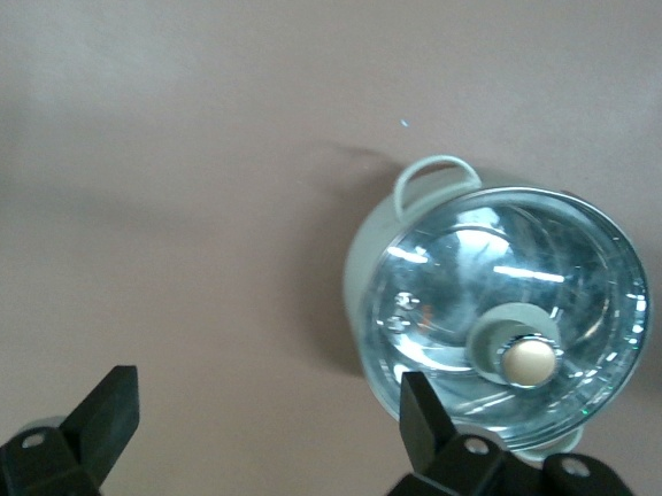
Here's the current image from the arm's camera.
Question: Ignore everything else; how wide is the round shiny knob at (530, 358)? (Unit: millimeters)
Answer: 39 mm, roughly.

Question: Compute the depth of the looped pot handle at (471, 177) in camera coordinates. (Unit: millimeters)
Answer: It's roughly 358 mm from the lens.

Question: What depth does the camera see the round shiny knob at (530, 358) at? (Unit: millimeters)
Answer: It's roughly 312 mm from the lens.

